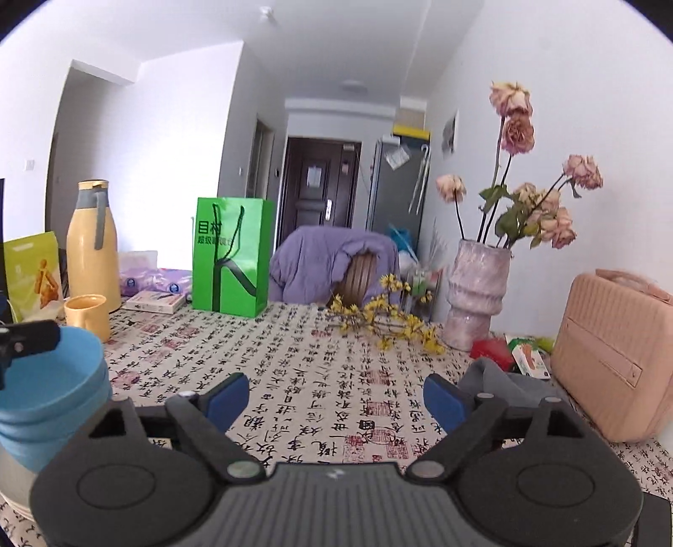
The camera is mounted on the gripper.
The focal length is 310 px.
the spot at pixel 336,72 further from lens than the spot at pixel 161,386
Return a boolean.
true

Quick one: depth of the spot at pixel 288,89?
about 348 centimeters

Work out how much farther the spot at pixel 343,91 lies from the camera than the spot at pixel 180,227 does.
about 73 centimeters

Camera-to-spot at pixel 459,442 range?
about 7 centimeters

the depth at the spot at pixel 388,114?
about 390 centimeters

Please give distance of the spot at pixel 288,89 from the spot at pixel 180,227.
about 246 centimeters

